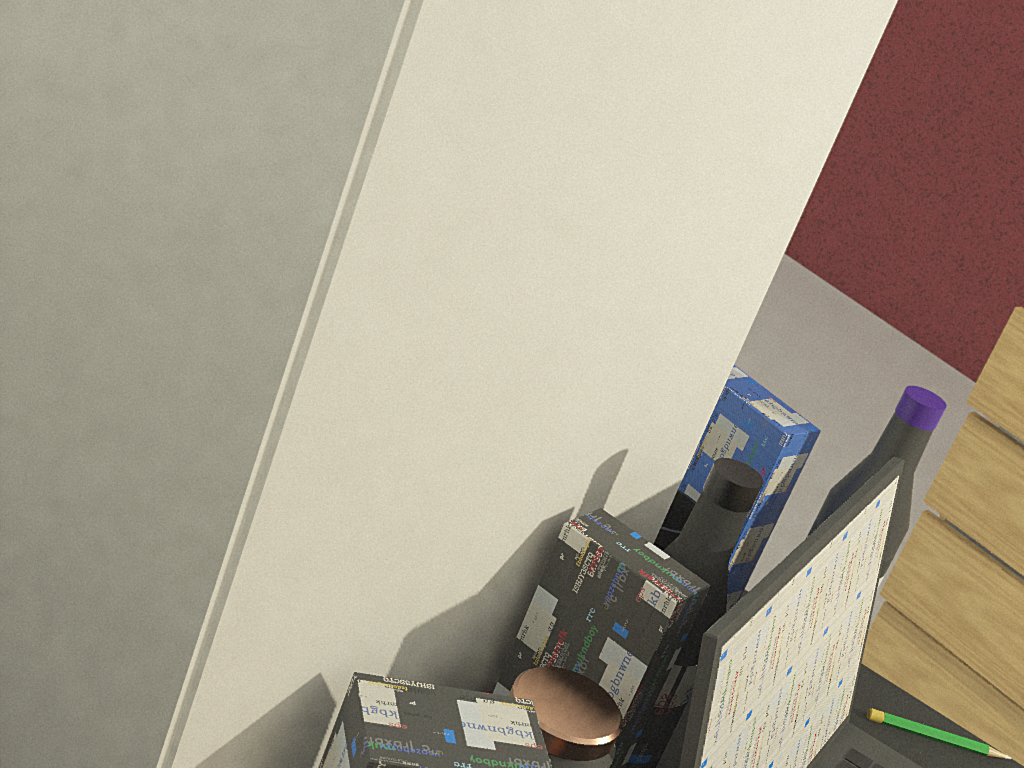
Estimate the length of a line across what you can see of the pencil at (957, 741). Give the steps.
True size ≈ 11.2 cm
Edges: (867, 713), (1010, 758)
Size in pixels = √((1010 − 867)² + (758 − 713)²) = 150 px
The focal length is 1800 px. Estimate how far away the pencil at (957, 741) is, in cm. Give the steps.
Distance = focal length × true size ÷ size in pixels = 1800 × 11.2 ÷ 150 = 134.4 cm
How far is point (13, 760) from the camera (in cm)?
84.4
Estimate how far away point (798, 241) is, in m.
4.232
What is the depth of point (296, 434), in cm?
72.6
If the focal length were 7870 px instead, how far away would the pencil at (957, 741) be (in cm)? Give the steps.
Distance = focal length × true size ÷ size in pixels = 7870 × 11.2 ÷ 150 = 587.6 cm
